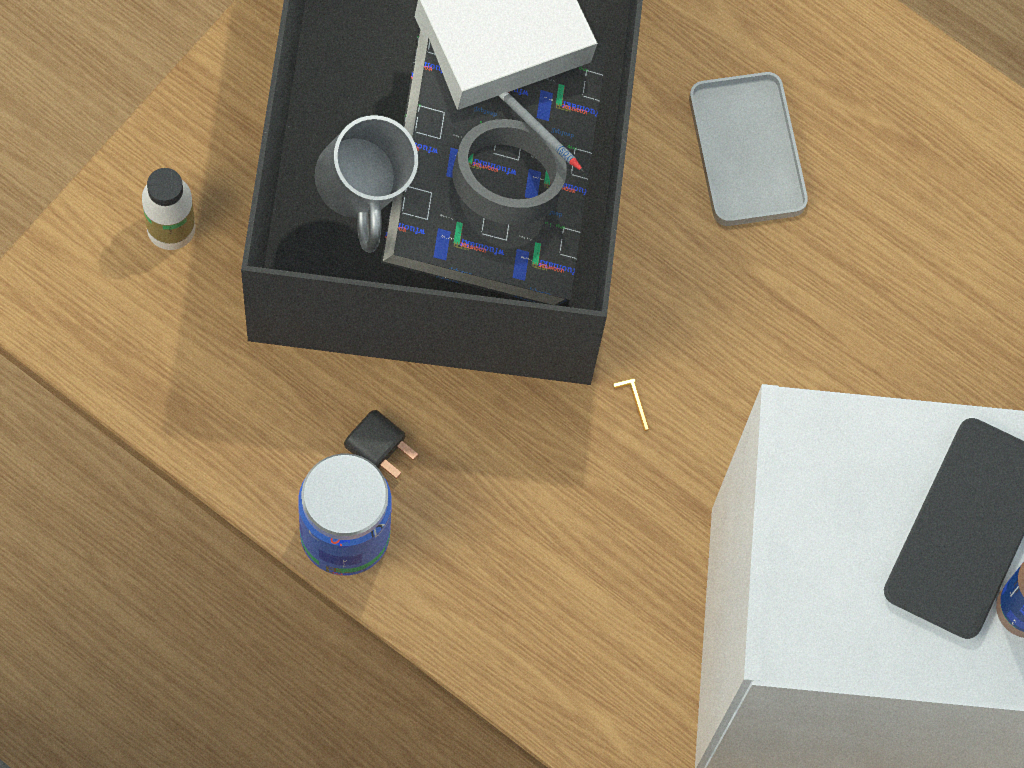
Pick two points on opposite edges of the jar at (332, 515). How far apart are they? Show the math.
Physical span ≈ 7.4 cm
Endpoints: (299, 515), (390, 515)
Apparent span = 390 - 299 = 91 px
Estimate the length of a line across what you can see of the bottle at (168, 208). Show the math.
Physical span ≈ 4.1 cm
Endpoints: (144, 212), (192, 205)
Apparent span = √((192 - 144)² + (212 - 205)²) = 49 px
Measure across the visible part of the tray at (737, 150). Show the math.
Physical span ≈ 8.6 cm
Endpoints: (701, 158), (794, 139)
Apparent span = √((794 - 701)² + (158 - 139)²) = 95 px
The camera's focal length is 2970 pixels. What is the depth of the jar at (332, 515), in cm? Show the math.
Depth = focal length × physical span / apparent span = 2970 × 7.4 / 91 = 241.5 cm
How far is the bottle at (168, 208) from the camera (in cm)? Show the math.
Depth = focal length × physical span / apparent span = 2970 × 4.1 / 49 = 248.5 cm
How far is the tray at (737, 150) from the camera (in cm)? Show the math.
Depth = focal length × physical span / apparent span = 2970 × 8.6 / 95 = 268.9 cm
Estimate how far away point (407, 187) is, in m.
2.496
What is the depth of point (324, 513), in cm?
240.8
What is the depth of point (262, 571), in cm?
316.6
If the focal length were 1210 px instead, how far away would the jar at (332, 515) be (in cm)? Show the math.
Depth = focal length × physical span / apparent span = 1210 × 7.4 / 91 = 98.4 cm
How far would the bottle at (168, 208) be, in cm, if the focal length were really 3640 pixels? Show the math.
Depth = focal length × physical span / apparent span = 3640 × 4.1 / 49 = 304.6 cm
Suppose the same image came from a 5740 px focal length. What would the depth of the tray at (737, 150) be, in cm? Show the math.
Depth = focal length × physical span / apparent span = 5740 × 8.6 / 95 = 519.6 cm
